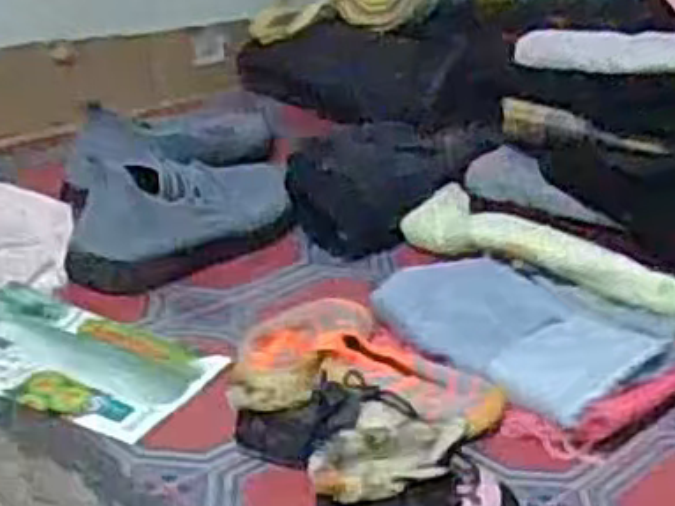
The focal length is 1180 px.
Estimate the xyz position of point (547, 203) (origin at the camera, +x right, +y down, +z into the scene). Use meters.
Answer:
(0.183, -0.043, 1.019)

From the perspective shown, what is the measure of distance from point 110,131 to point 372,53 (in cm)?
44.1

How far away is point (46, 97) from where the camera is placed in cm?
128.5

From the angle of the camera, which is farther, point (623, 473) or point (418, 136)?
point (418, 136)

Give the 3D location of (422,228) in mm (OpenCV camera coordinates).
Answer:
(77, -23, 1070)

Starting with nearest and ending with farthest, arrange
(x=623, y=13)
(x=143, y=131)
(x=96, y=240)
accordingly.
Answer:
(x=96, y=240) → (x=143, y=131) → (x=623, y=13)

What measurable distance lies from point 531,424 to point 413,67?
0.65 meters

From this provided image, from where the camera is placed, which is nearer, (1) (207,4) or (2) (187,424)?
(2) (187,424)

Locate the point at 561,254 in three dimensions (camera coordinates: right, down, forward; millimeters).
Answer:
(194, 2, 1012)

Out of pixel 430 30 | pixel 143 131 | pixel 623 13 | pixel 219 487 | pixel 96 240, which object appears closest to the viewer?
pixel 219 487

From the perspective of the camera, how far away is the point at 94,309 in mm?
920

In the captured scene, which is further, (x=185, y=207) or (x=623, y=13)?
(x=623, y=13)

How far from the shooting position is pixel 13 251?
97.3cm

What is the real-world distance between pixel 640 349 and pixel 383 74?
61.9 centimetres

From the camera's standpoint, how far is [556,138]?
999 mm

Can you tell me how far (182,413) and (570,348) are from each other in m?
0.28

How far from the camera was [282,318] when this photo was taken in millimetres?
869

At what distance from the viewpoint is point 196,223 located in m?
1.01

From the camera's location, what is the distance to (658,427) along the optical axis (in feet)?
2.72

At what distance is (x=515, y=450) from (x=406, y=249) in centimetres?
28.7

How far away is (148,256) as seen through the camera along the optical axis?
38.54 inches

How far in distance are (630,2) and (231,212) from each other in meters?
0.75

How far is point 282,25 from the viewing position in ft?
4.62
